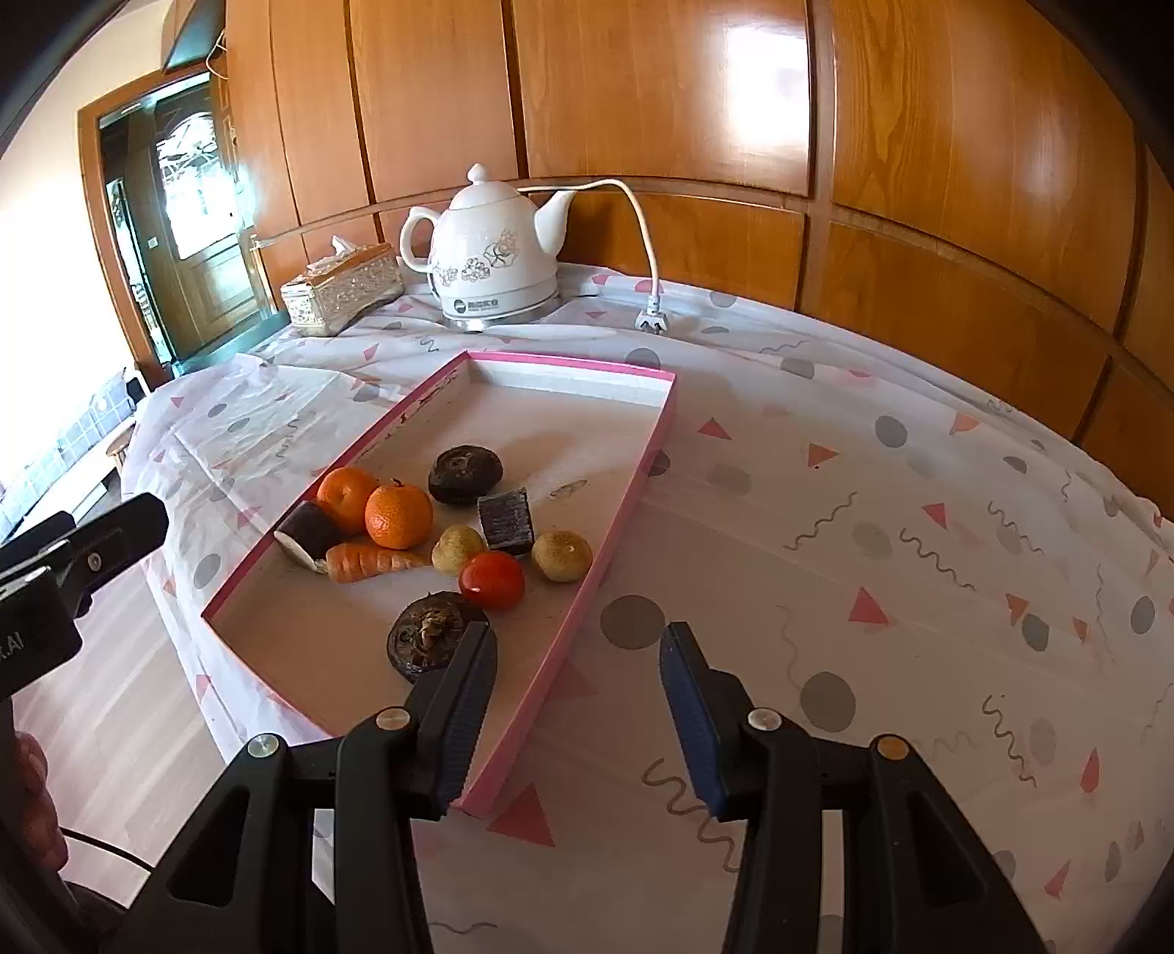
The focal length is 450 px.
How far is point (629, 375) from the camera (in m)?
0.32
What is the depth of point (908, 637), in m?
0.19
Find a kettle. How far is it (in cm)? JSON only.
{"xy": [491, 263], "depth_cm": 42.7}
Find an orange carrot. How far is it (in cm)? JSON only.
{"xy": [352, 561], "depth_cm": 22.0}
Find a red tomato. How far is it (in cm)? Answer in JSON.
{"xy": [491, 581], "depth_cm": 20.0}
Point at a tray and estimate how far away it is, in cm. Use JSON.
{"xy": [564, 422], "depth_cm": 32.4}
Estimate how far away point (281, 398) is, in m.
0.43
